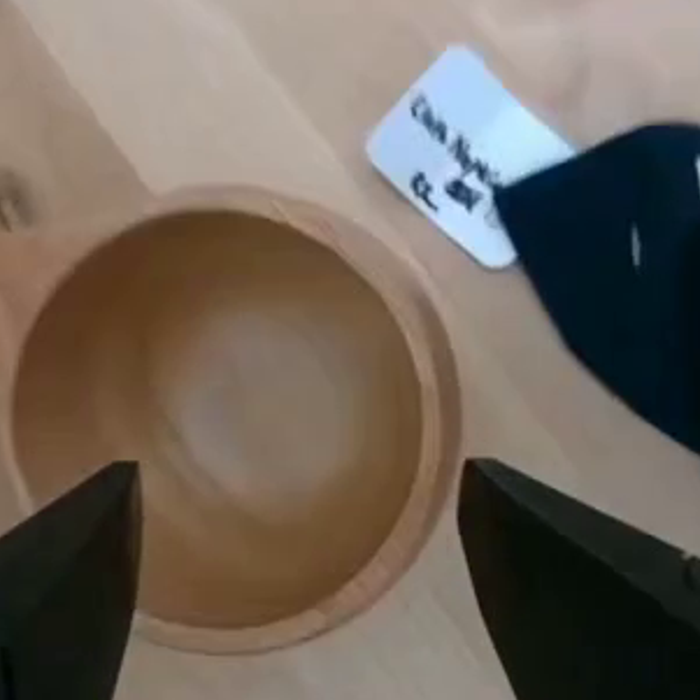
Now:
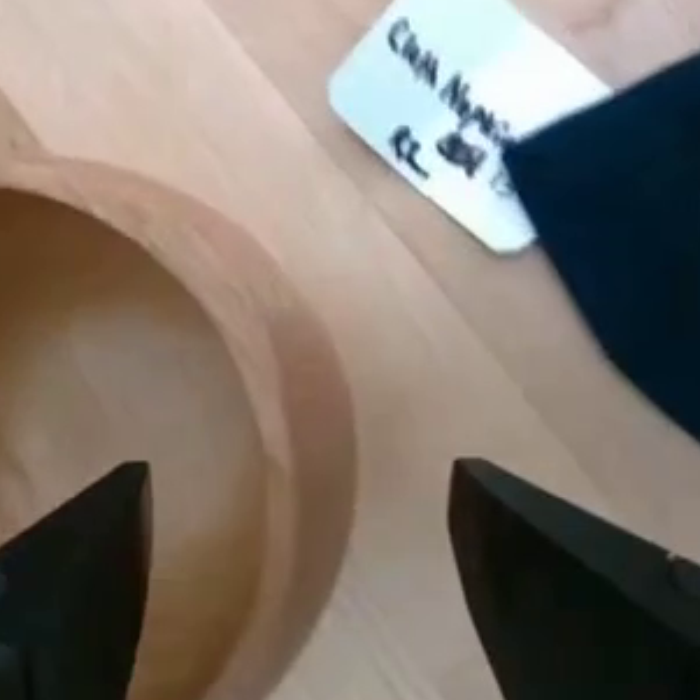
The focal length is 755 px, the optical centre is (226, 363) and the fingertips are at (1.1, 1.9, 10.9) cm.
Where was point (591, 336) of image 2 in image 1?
[556, 330]
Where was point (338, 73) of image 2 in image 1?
[373, 132]
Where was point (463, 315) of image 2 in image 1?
[461, 314]
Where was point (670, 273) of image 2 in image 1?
[609, 285]
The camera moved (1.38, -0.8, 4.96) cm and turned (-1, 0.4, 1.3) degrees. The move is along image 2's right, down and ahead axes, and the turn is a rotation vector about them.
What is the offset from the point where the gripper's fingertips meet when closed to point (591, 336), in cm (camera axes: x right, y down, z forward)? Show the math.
Same point in image 1: (556, 330)
Lens distortion: small
Corrected for the turn = (556, 330) rotated by (1, -0.4, -1.3) degrees = (549, 309)
Shift in x = 549 - 591 = -42 px
Pixels from centre = 549 - 226 = 323 px
Depth = (focal length · move right - pixels from centre · move ahead) / shift = (755 · 1.38 - 323 · 4.96) / (-42) = (1041.9 - 1602.08) / (-42) = -560.18 / (-42) = 13.3 cm
Right of the camera = (x - centre x) · depth / focal length = (591 - 226) · 13.3 / 755 = 6.4 cm
Down from the camera = (y - centre y) · depth / focal length = (336 - 363) · 13.3 / 755 = -0.5 cm
Offset = (right, down, depth) - fingertips = (6.4, -0.5, 13.3) - (1.1, 1.9, 10.9) = (5.3, -2.4, 2.4) cm
If I closed now, would that point be between the fingertips? no
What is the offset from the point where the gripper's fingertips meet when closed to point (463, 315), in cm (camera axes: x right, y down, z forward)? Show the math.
Same point in image 1: (461, 314)
Lens distortion: small
Corrected for the turn = (461, 314) rotated by (1, -0.4, -1.3) degrees = (454, 296)
Shift in y = 296 - 315 = -19 px
Pixels from centre = 296 - 363 = -67 px
Depth = (focal length · move down - pixels from centre · move ahead) / shift = (755 · (-0.8) - (-67) · 4.96) / (-19) = (-604 - (-332.32)) / (-19) = -271.68 / (-19) = 14.3 cm
Right of the camera = (x - centre x) · depth / focal length = (463 - 226) · 14.3 / 755 = 4.5 cm
Down from the camera = (y - centre y) · depth / focal length = (315 - 363) · 14.3 / 755 = -0.9 cm
Offset = (right, down, depth) - fingertips = (4.5, -0.9, 14.3) - (1.1, 1.9, 10.9) = (3.4, -2.8, 3.4) cm
If I closed now, would that point be between the fingertips? no
